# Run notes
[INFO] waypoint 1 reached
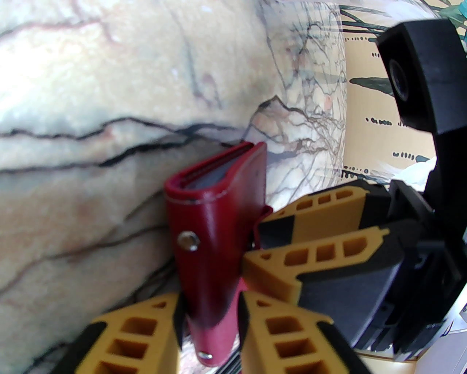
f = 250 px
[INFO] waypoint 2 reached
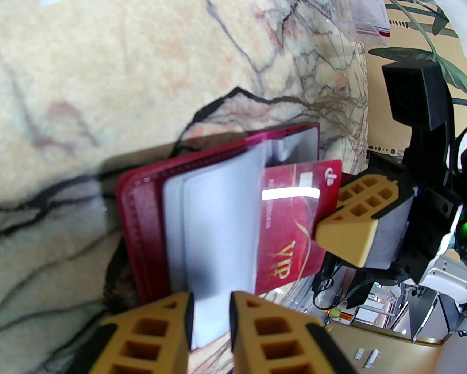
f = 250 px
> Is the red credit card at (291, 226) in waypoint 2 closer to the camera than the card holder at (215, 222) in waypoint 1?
no
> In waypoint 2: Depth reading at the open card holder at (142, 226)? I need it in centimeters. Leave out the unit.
6.7
